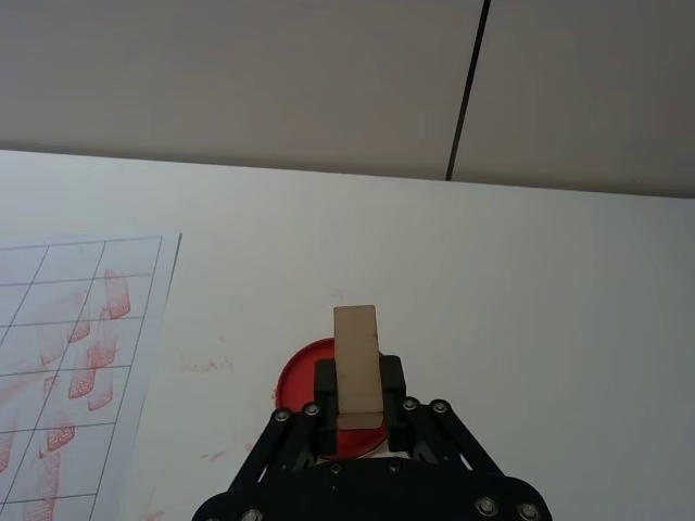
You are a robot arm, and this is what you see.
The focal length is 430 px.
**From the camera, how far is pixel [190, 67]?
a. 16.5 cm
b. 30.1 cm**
b

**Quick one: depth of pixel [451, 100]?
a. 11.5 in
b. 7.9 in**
a

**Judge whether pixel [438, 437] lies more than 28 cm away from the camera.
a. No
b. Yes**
a

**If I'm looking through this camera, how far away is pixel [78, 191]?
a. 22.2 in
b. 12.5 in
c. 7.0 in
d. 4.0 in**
b

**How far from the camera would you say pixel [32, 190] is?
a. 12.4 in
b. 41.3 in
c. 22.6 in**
a

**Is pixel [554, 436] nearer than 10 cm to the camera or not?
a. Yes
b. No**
b

